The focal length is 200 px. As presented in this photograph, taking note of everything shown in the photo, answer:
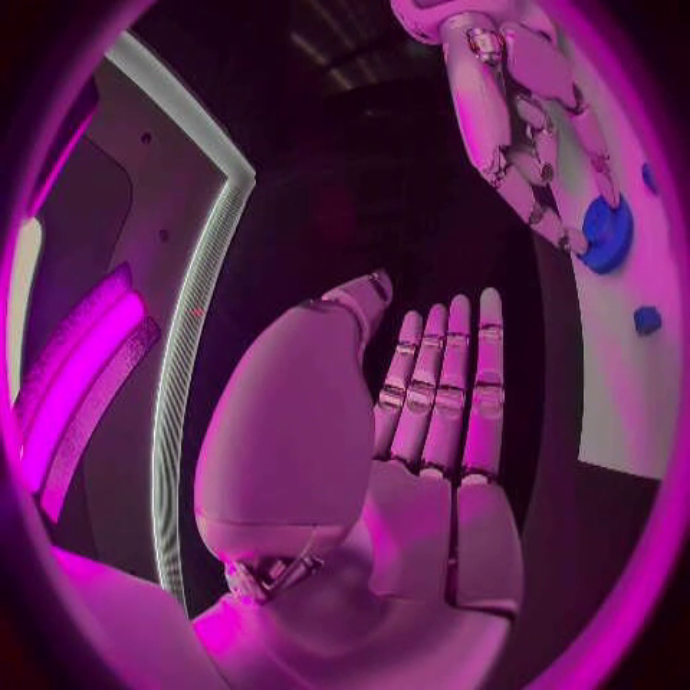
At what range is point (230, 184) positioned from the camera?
1291 millimetres

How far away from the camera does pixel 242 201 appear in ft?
4.406

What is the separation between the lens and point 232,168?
1.268 meters
